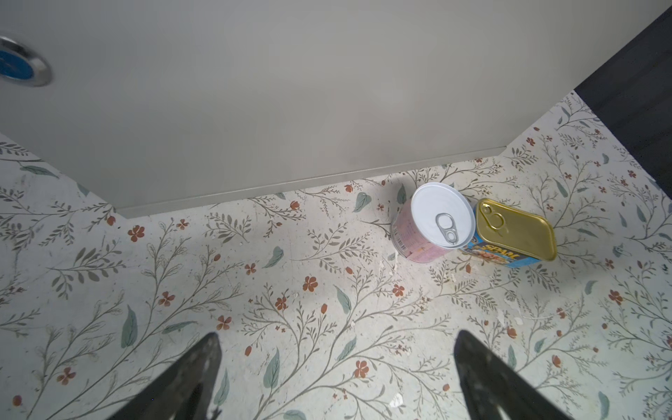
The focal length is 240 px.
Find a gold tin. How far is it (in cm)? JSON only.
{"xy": [514, 237], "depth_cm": 27.8}
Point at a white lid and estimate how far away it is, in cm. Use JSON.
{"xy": [437, 198], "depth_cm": 26.7}
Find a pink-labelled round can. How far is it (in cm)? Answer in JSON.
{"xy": [435, 223], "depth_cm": 25.3}
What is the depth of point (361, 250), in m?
0.29
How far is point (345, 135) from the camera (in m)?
0.24
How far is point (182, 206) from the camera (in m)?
0.27
